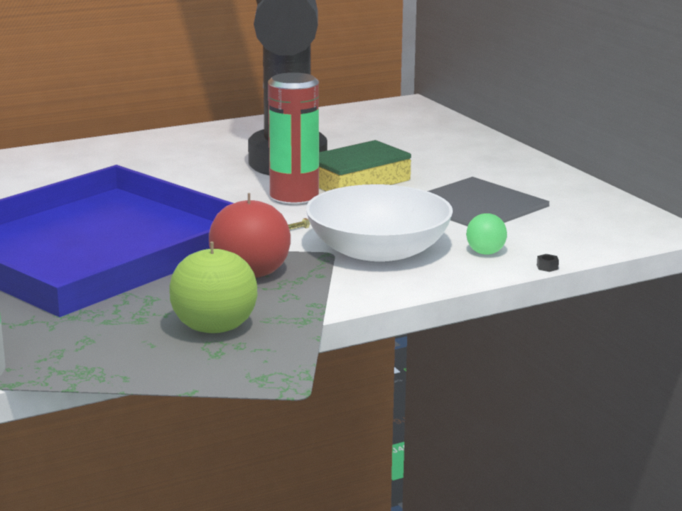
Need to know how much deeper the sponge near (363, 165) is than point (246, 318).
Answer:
33 cm
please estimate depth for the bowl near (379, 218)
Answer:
134 cm
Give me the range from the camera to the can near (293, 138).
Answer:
138 cm
